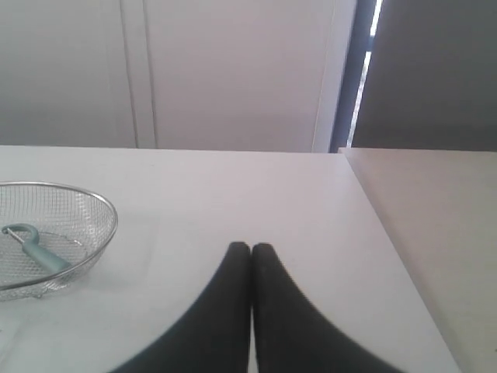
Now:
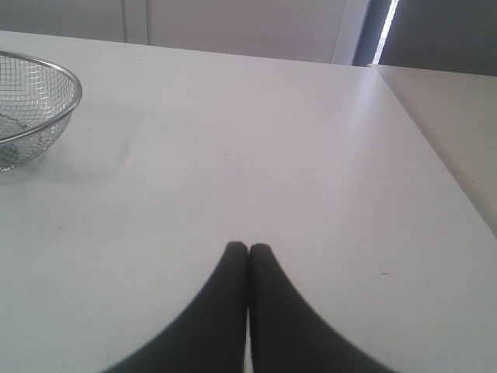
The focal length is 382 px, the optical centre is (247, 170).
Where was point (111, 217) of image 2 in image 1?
[145, 316]
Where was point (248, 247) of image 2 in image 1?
on the gripper
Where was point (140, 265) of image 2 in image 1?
hidden
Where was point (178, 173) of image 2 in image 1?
[190, 273]
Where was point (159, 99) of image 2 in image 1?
[171, 204]
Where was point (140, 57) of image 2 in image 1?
[153, 163]
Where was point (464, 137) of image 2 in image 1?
[415, 215]
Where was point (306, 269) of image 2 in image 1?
hidden
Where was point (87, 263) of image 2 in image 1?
[132, 356]
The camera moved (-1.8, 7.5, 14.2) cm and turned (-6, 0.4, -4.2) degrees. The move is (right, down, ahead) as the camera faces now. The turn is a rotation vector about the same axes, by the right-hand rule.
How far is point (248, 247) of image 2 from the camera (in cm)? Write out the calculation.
Match in image 1: it moves with the camera, so can't triangulate
Estimated depth ≈ 10.4 cm
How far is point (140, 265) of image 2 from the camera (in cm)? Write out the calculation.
Match in image 1: hidden, so can't triangulate
Estimated depth ≈ 30.0 cm
